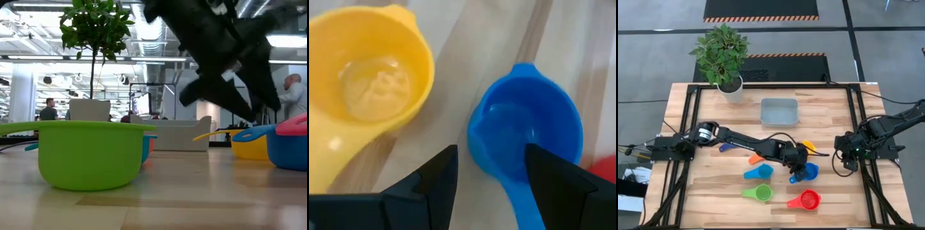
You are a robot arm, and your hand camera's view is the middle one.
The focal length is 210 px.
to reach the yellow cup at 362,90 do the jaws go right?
no
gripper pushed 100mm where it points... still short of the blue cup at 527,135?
no
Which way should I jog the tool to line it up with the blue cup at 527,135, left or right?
right
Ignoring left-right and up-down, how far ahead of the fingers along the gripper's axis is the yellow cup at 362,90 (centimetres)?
about 5.1cm
